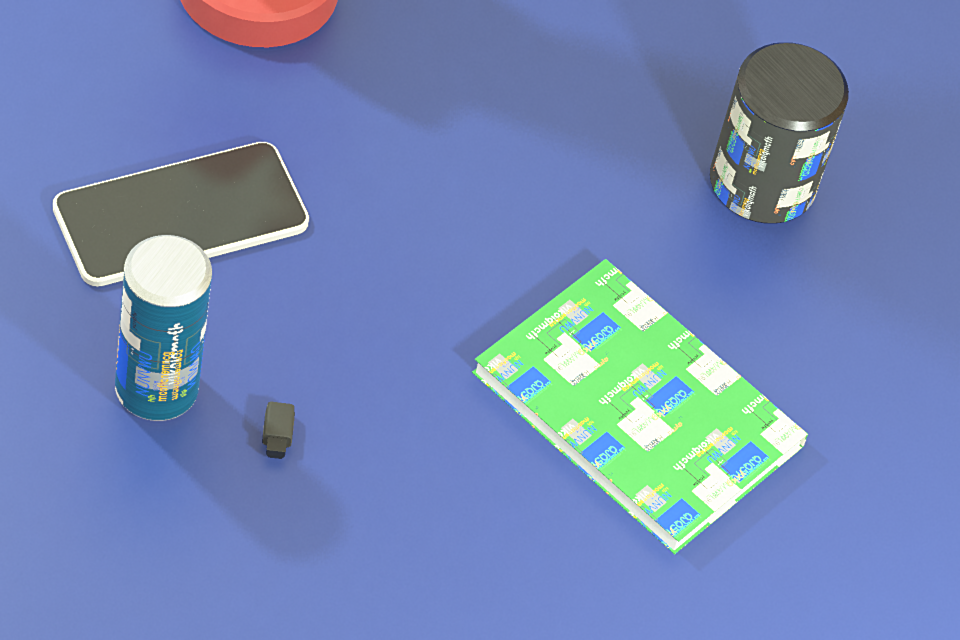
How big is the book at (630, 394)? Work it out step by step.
Real size ≈ 18.2 cm
Endpoints: (537, 311), (743, 496)
Size in the image = √((743 − 537)² + (496 − 311)²) = 277 px
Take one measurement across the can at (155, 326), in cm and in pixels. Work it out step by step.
Real size ≈ 5.1 cm
Endpoints: (120, 323), (204, 332)
Size in the image = √((204 − 120)² + (332 − 323)²) = 84 px
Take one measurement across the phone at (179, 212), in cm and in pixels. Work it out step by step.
Real size ≈ 15.7 cm
Endpoints: (67, 242), (293, 183)
Size in the image = √((293 − 67)² + (242 − 183)²) = 234 px
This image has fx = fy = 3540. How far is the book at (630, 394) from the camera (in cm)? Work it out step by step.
Distance from the camera = focal length × real size ÷ size in the image = 3540 × 18.2 ÷ 277 = 232.6 cm
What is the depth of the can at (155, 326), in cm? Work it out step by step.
Distance from the camera = focal length × real size ÷ size in the image = 3540 × 5.1 ÷ 84 = 214.9 cm
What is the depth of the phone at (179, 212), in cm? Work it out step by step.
Distance from the camera = focal length × real size ÷ size in the image = 3540 × 15.7 ÷ 234 = 237.5 cm
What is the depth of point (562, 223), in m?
2.367
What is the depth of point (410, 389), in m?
2.275
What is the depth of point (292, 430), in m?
2.231
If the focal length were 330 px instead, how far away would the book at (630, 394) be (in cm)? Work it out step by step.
Distance from the camera = focal length × real size ÷ size in the image = 330 × 18.2 ÷ 277 = 21.7 cm
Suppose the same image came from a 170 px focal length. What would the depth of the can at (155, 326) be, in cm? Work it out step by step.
Distance from the camera = focal length × real size ÷ size in the image = 170 × 5.1 ÷ 84 = 10.3 cm
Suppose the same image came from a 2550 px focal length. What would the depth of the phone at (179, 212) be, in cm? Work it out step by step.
Distance from the camera = focal length × real size ÷ size in the image = 2550 × 15.7 ÷ 234 = 171.1 cm
